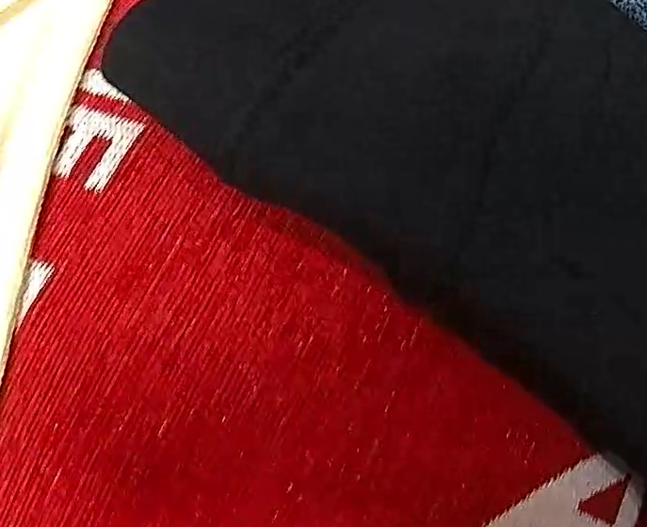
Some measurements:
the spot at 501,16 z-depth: 17.5 cm
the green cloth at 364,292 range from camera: No green cloth in this image
